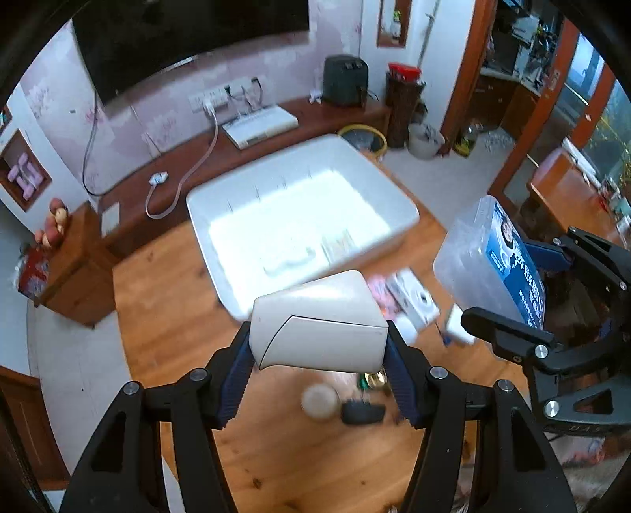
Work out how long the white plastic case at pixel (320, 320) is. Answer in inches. My estimate is 2.4 in.
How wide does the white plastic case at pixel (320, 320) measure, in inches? I'd say 1.7 in.
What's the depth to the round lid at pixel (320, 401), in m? Depth: 0.272 m.
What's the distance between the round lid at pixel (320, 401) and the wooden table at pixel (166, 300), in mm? My estimate is 290 mm.
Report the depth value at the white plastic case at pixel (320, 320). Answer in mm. That's 103 mm.
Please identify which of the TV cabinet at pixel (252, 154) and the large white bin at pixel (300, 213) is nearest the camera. The large white bin, by the look of it.
